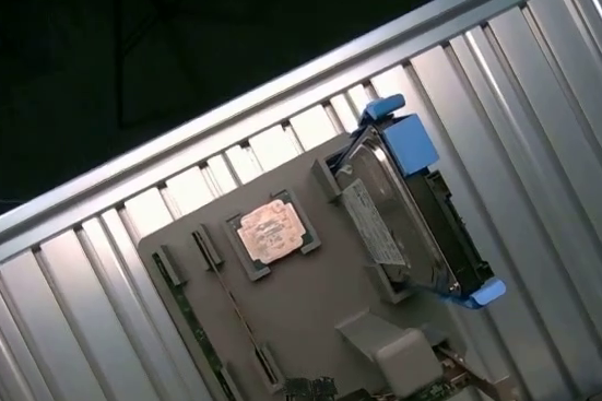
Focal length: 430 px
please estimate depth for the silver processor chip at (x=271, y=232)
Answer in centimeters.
Around 34.9 cm.
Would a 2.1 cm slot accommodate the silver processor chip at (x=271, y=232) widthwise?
no
